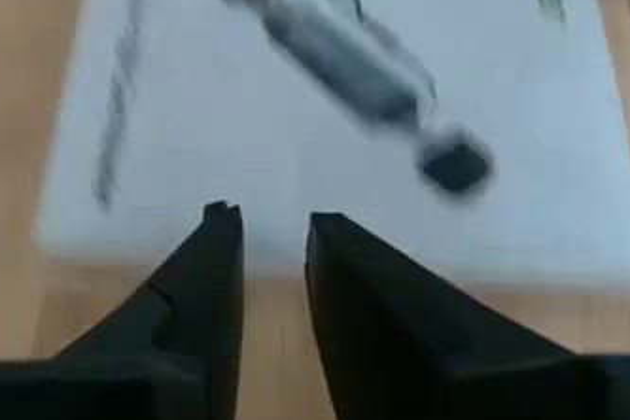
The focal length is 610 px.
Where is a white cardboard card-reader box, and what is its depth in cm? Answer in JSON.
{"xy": [352, 67], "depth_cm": 14.7}
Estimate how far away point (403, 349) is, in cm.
6.2
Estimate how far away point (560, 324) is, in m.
0.12
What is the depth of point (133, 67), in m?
0.15
